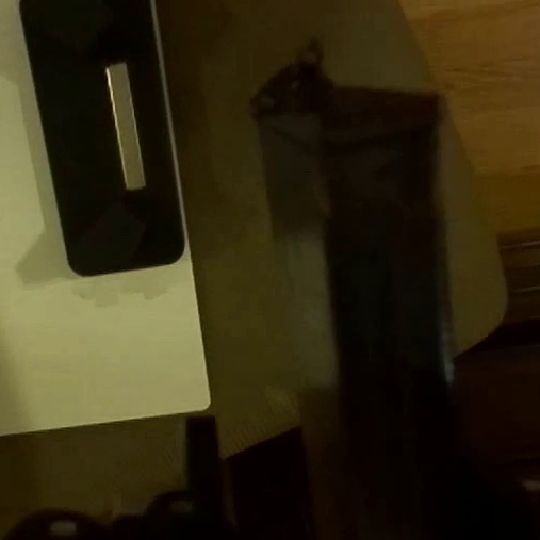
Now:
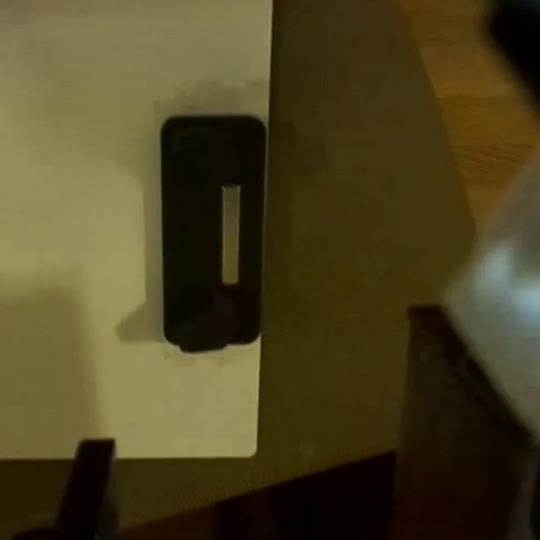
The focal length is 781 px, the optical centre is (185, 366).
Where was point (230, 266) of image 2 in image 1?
[133, 168]
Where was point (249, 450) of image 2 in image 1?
[202, 402]
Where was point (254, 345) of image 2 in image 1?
[182, 267]
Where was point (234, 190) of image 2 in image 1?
[120, 68]
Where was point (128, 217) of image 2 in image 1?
[4, 128]
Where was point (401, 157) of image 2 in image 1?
[326, 5]
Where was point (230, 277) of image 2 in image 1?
[135, 181]
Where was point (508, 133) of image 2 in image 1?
[510, 48]
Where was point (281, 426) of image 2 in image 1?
[239, 368]
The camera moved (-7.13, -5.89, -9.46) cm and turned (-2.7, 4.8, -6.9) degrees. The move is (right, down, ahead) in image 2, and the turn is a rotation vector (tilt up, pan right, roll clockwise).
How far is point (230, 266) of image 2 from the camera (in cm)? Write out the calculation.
In image 1: (133, 168)
Lens distortion: small
With the camera's turn undone = (133, 168) rotated by (2.7, -4.8, 6.9) degrees = (93, 118)
Shift in y = 118 - 266 = -148 px
Pixels from centre = 118 - 366 = -248 px
Depth = (focal length * move down - pixels from centre * move ahead) / shift = (781 * (-5.89) - (-248) * (-9.46)) / (-148) = (-4600.09 - 2346.08) / (-148) = -6946.17 / (-148) = 46.9 cm
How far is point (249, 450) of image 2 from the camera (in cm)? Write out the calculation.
In image 1: (202, 402)
Lens distortion: small
With the camera's turn undone = (202, 402) rotated by (2.7, -4.8, 6.9) degrees = (134, 363)
Shift in x = 134 - 249 = -115 px
Pixels from centre = 134 - 185 = -51 px
Depth = (focal length * move right - pixels from centre * move ahead) / shift = (781 * (-7.13) - (-51) * (-9.46)) / (-115) = (-5568.53 - 482.46) / (-115) = -6050.99 / (-115) = 52.6 cm
